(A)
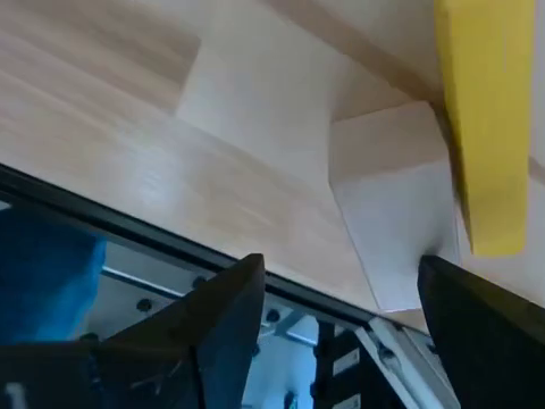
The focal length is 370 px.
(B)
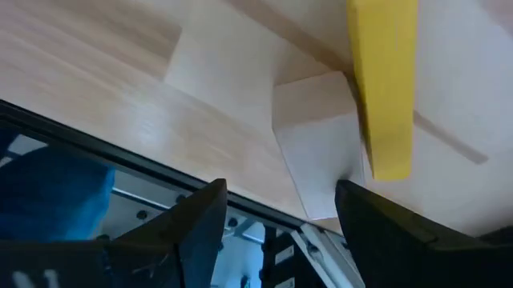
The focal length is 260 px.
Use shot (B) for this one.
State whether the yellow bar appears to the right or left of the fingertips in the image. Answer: Right.
